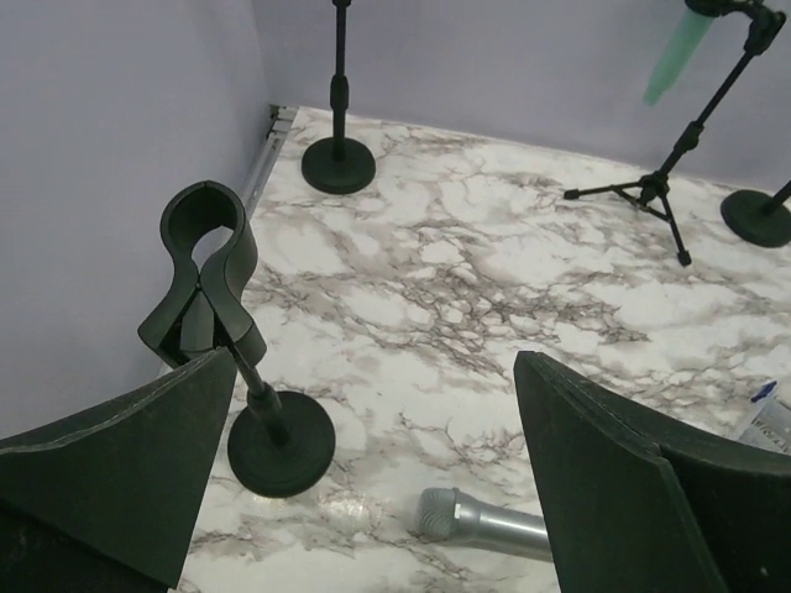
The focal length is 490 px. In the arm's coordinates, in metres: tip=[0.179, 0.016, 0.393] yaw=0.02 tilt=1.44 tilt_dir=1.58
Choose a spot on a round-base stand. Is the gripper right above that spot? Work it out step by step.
Round-base stand: at (278, 472)
Going straight down, the gripper lands at: (357, 530)
Error right in the image ≈ -0.080 m
Error up in the image ≈ 0.051 m
Image right, in the arm's axes = (cos(yaw), sin(yaw)) = (cos(0.02), sin(0.02)) = (1.000, 0.020)
Image up, in the arm's axes = (-sin(yaw), cos(yaw)) = (-0.020, 1.000)
Move = error right × image right + error up × image up = -0.080 × (1.000, 0.020) + 0.051 × (-0.020, 1.000) = (-0.081, 0.049) m
New position = tip + move = (0.179, 0.016) + (-0.081, 0.049) = (0.098, 0.065) m
Length of the move = √((-0.081)² + 0.049²) = 0.095 m
Lined up (within 0.02 m)? 0.095 ≥ 0.02, so no
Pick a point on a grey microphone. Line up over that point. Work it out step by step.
Grey microphone: at (451, 515)
Going straight down, the gripper lands at: (357, 530)
Error right in the image ≈ 0.086 m
Error up in the image ≈ 0.007 m
Image right, in the arm's axes = (cos(yaw), sin(yaw)) = (cos(0.02), sin(0.02)) = (1.000, 0.020)
Image up, in the arm's axes = (-sin(yaw), cos(yaw)) = (-0.020, 1.000)
Move = error right × image right + error up × image up = 0.086 × (1.000, 0.020) + 0.007 × (-0.020, 1.000) = (0.086, 0.009) m
New position = tip + move = (0.179, 0.016) + (0.086, 0.009) = (0.265, 0.025) m
Length of the move = √(0.086² + 0.009²) = 0.086 m
Lined up before moving (within 0.02 m)? 0.086 ≥ 0.02, so no
